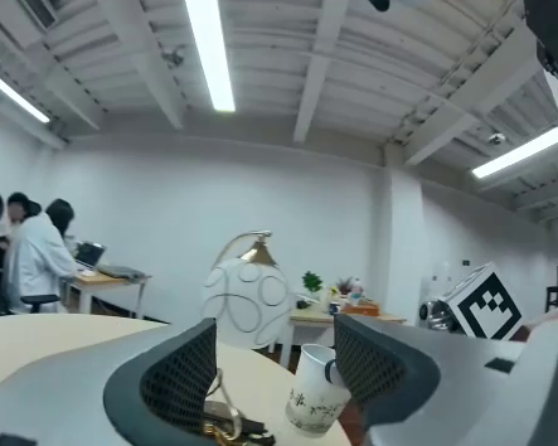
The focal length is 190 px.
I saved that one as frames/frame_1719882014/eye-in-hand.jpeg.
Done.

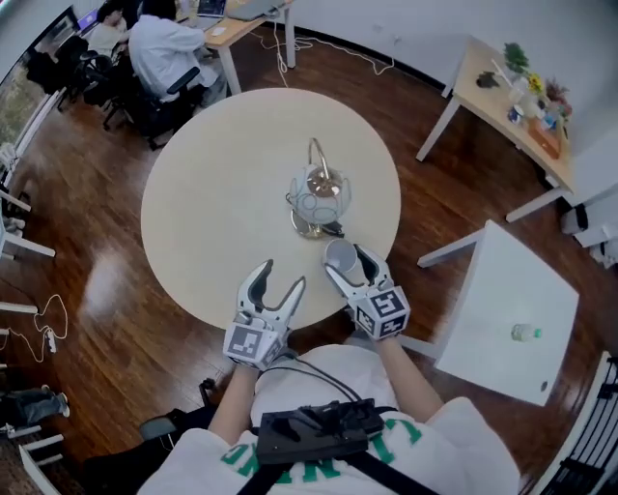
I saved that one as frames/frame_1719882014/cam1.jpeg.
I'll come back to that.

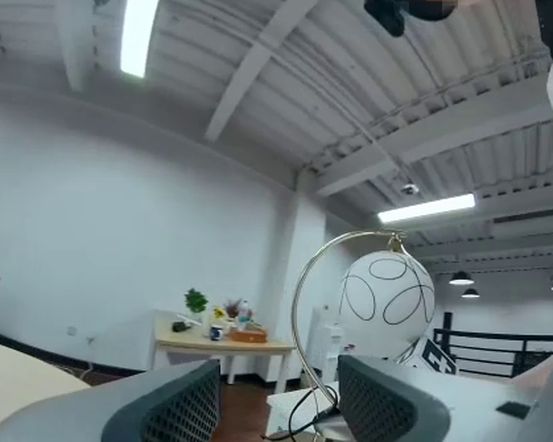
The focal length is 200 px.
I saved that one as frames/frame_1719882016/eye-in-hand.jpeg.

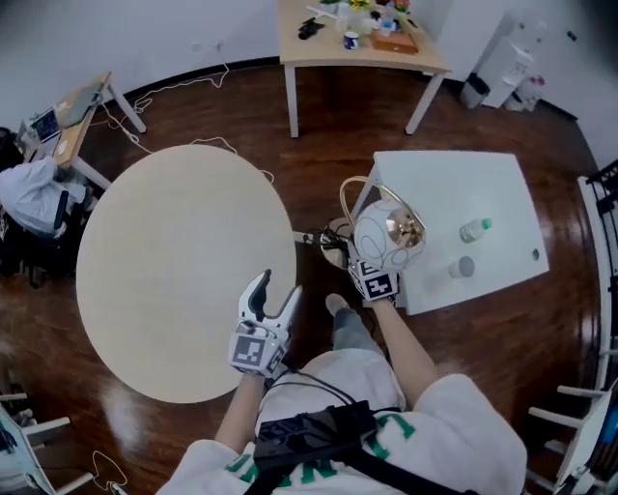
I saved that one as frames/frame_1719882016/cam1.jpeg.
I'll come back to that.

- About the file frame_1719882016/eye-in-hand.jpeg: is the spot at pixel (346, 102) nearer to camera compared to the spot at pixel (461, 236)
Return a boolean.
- true
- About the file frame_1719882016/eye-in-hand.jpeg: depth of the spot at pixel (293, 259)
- approximately 8.3 feet
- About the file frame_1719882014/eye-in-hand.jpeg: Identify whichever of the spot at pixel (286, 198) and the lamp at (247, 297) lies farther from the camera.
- the spot at pixel (286, 198)
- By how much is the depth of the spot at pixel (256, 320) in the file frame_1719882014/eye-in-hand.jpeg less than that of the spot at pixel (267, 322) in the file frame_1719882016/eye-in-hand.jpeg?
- 6.9 feet
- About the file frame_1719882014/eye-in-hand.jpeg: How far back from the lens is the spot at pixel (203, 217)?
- approximately 7.6 feet
